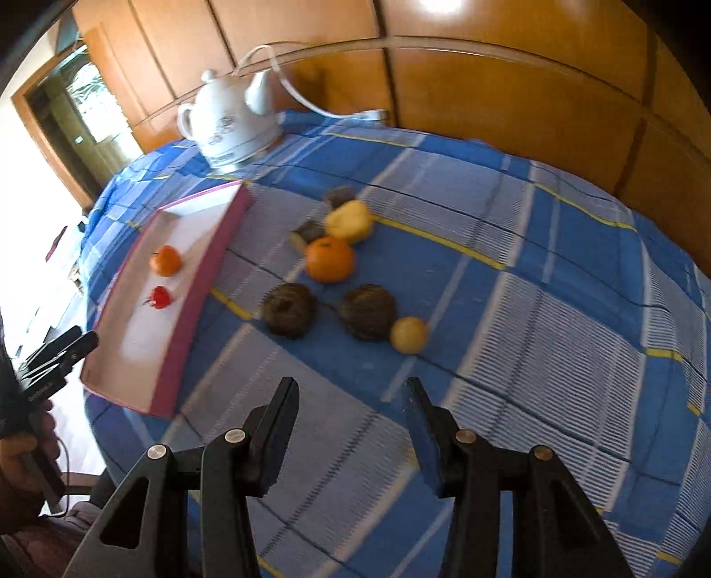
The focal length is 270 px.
In this photo, of the small yellow fruit at column 409, row 335 and the small red fruit at column 161, row 297, the more distant one is the small red fruit.
Of the pair the blue checked tablecloth at column 533, row 311 and the pink-rimmed white tray at column 196, row 294, the one farther out is the pink-rimmed white tray.
The segment joining the white kettle at column 231, row 122 and the pink-rimmed white tray at column 196, row 294 has a length of 30.2 centimetres.
